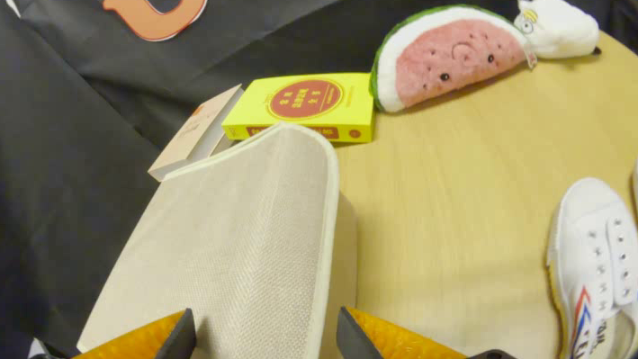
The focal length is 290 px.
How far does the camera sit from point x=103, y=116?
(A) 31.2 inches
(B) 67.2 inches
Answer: A
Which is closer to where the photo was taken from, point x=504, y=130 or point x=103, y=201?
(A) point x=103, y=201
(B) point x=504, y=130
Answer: B
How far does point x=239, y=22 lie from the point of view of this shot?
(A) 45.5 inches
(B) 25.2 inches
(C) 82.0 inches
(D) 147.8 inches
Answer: B
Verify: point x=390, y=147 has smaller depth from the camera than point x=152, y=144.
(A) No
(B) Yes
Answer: B
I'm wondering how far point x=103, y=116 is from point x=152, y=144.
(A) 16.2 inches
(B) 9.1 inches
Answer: B
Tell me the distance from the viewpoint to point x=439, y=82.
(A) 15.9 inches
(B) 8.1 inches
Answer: A
